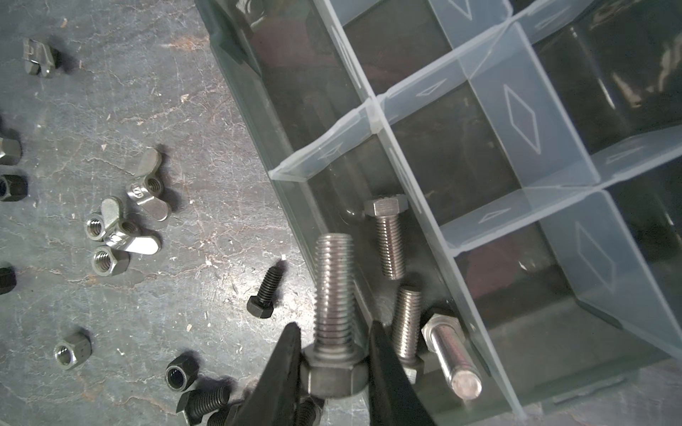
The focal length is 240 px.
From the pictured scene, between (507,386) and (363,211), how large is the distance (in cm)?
10.9

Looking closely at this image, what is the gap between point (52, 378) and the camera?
8.86 inches

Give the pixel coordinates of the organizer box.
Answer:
(258, 121)

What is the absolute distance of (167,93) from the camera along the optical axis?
195 millimetres

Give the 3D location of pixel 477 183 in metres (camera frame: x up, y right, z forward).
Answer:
(0.013, 0.091, 0.154)

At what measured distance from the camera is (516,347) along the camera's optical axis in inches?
5.96

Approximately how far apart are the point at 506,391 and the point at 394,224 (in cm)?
8.6

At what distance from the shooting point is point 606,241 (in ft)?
0.34

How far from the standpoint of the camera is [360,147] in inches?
6.58

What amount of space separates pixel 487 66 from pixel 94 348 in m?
0.36

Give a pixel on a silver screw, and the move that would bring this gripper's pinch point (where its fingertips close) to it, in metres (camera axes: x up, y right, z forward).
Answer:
(334, 288), offset (0.024, 0.001, -0.012)

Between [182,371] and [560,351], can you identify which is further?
[182,371]

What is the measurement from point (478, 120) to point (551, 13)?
0.176 feet

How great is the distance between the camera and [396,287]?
16.5 cm

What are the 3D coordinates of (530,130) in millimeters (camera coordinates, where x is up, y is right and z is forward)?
(34, 96, 117)

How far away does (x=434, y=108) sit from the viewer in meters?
0.16

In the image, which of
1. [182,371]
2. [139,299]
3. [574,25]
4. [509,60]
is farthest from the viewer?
[139,299]

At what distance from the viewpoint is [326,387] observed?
6.4cm
